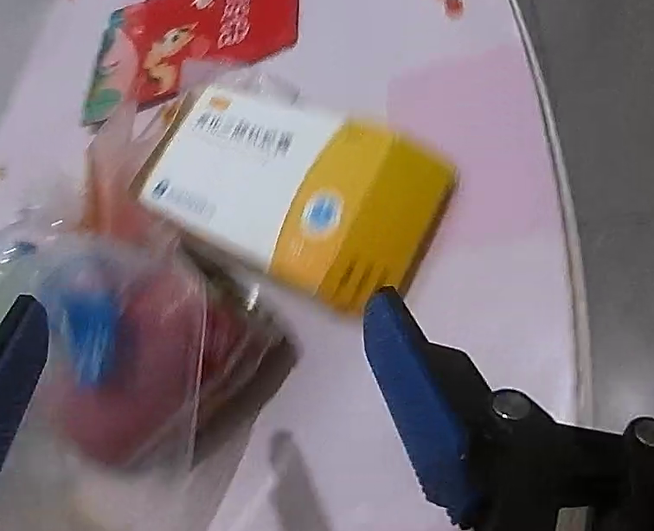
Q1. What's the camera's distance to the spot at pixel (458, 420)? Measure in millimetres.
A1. about 84 millimetres

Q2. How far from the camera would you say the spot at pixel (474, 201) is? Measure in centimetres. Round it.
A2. about 21 centimetres

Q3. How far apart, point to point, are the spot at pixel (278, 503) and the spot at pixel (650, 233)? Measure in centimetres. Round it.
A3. about 59 centimetres

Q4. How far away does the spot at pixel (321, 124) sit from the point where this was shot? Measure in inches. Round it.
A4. about 9 inches

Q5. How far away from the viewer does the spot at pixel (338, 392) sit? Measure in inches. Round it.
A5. about 8 inches

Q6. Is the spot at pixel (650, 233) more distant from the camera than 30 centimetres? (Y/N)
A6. Y

